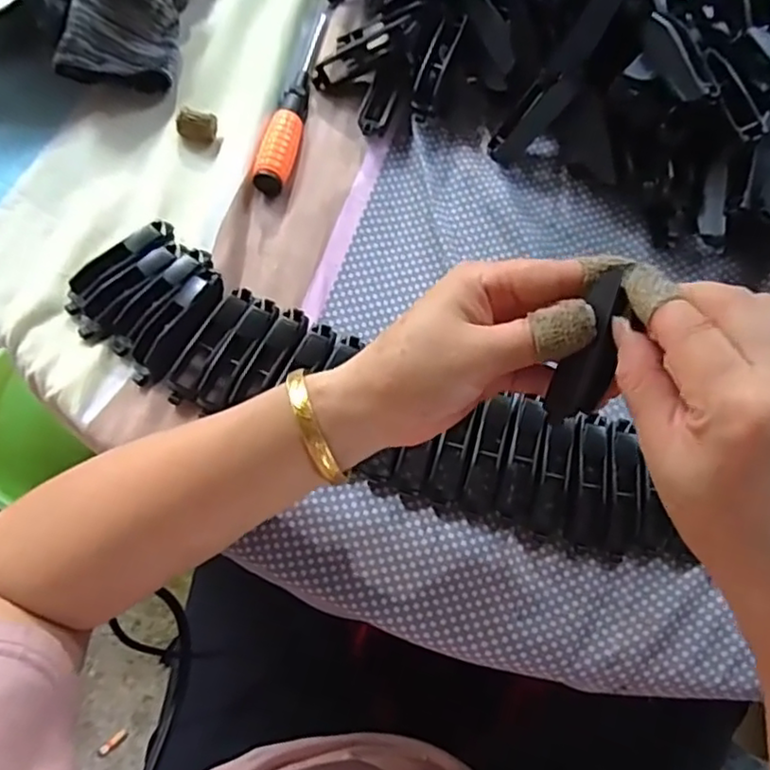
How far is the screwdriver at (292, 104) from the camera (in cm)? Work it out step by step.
Edge pixels: (327, 6), (268, 197)
Actual span across the view ≈ 13.1 cm
Span in pixels = √((327 − 268)² + (197 − 6)²) = 200 px
Focal length ≈ 630 px
Distance = focal length × actual span ÷ span in pixels = 630 × 13.1 ÷ 200 = 41.3 cm
